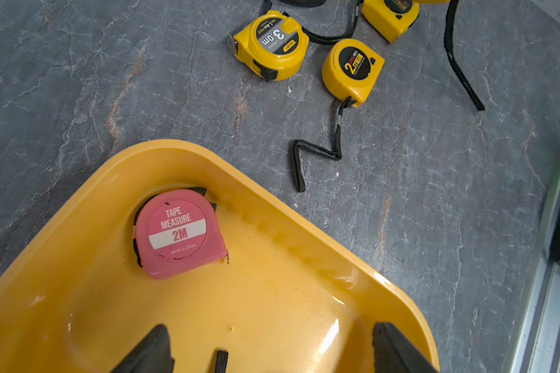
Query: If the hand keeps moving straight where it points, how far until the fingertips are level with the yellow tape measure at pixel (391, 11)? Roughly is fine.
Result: 12in
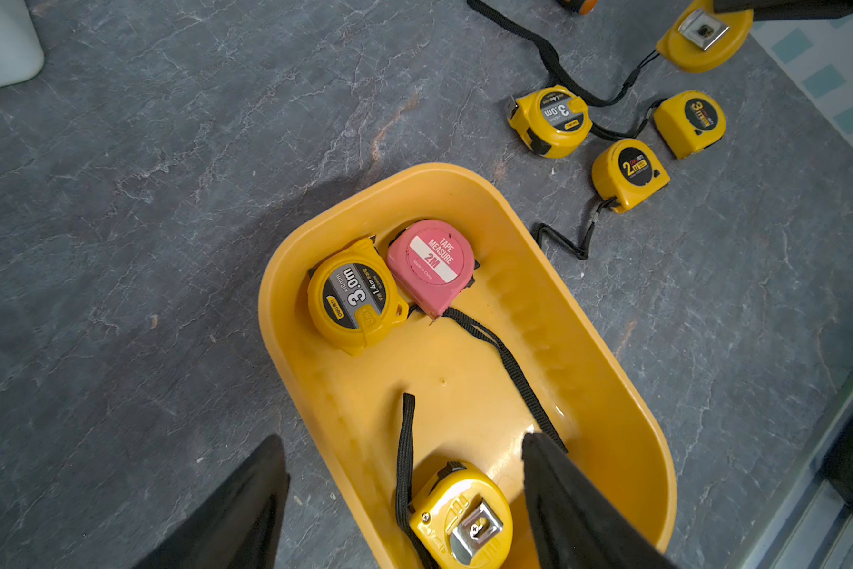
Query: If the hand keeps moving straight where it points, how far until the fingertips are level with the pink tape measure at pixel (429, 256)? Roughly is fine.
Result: 6in
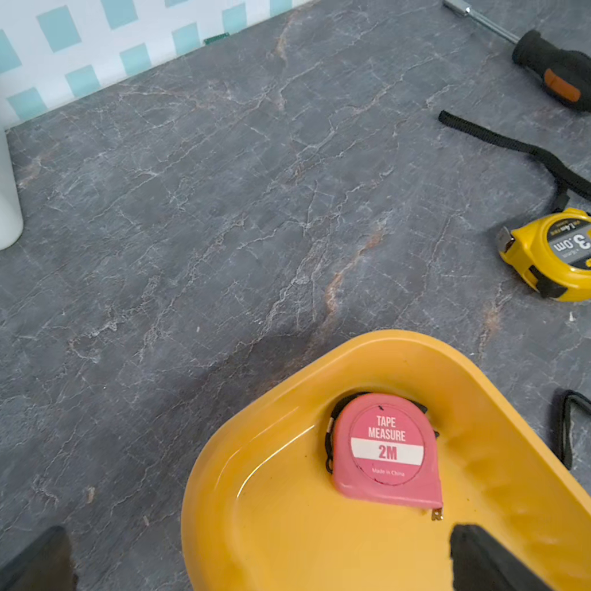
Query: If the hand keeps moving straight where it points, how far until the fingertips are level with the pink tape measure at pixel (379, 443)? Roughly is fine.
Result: 4in
